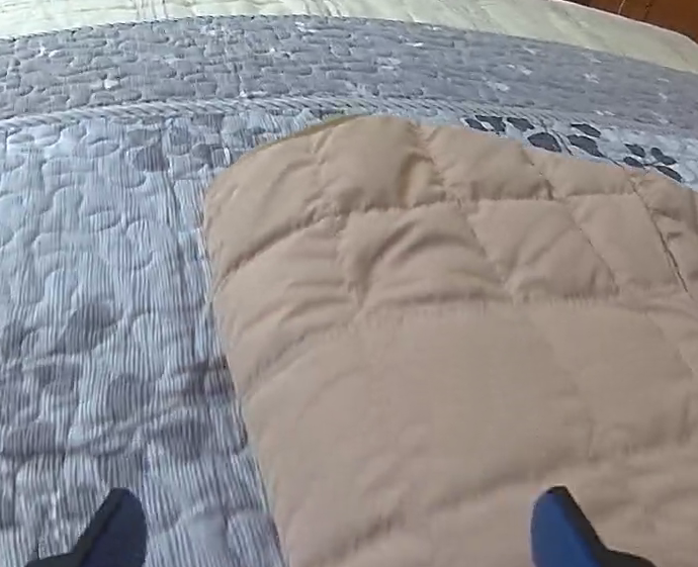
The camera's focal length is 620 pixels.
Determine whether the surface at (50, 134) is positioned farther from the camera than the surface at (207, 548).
Yes.
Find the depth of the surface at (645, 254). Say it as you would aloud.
Twenty-two centimetres.
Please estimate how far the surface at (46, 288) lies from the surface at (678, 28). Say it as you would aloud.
Two hundred twenty centimetres.
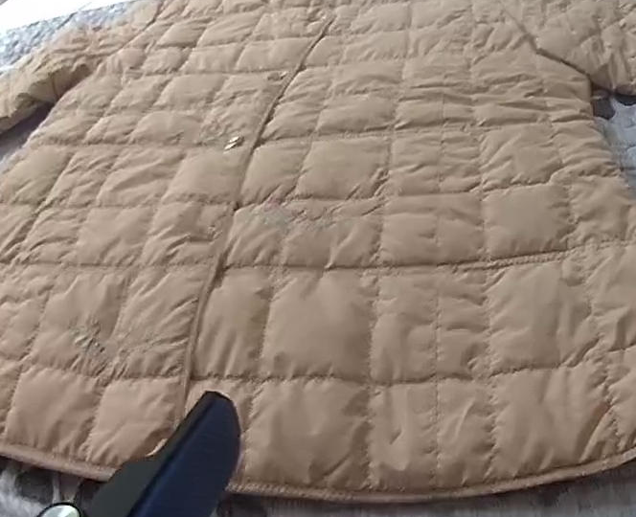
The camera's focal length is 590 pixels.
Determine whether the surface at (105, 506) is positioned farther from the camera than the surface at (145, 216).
No.
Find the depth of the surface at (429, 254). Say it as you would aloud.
Twenty-nine centimetres.
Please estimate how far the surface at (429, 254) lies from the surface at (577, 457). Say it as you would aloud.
Thirteen centimetres.
